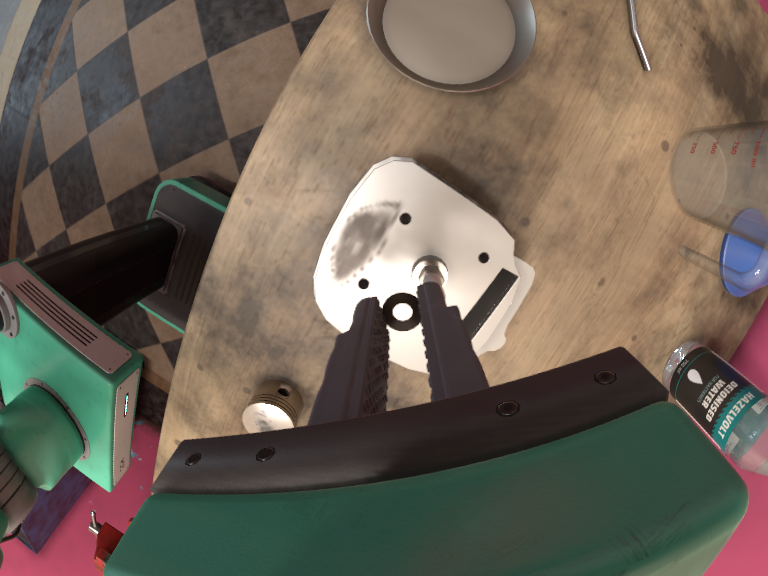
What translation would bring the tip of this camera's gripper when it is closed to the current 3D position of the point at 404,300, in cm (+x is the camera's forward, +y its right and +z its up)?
(-0.4, 0.1, 0.6)

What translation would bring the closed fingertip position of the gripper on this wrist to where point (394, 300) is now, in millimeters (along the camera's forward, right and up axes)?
(-4, -4, 6)

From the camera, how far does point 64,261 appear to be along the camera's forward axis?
55.2 centimetres

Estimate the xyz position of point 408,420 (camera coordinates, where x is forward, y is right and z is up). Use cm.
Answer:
(7.0, 0.5, -2.6)

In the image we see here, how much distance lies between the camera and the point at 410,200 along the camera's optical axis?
0.242m

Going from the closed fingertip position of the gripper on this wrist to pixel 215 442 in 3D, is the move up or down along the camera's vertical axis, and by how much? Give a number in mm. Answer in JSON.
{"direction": "down", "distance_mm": 26}

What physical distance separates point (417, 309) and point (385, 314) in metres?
0.016

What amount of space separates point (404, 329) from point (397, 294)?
0.063 feet

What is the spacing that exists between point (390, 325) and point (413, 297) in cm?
1.9

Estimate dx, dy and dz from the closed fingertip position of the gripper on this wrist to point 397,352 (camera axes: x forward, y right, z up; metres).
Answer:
(0.095, 0.001, -0.038)

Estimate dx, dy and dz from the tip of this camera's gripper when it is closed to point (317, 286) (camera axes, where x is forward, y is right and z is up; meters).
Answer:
(0.079, -0.058, 0.013)

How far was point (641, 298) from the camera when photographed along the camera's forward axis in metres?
0.330

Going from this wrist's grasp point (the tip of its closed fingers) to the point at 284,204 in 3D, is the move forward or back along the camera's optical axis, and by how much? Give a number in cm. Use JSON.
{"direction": "forward", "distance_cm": 13.0}

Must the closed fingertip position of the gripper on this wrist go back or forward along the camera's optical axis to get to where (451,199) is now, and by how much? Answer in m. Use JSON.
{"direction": "forward", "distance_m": 0.056}

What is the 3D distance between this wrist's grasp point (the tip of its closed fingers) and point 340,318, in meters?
0.097

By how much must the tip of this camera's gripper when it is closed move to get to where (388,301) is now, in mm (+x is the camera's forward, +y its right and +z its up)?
(-3, -7, 5)

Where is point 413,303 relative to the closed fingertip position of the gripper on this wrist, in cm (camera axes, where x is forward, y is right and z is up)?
(-0.4, 0.5, 0.4)

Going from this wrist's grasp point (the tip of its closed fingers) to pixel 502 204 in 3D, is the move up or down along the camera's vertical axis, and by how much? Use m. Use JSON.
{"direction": "up", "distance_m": 0.086}

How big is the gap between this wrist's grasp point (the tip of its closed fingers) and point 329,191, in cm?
16.7

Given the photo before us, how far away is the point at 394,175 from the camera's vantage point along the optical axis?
237mm
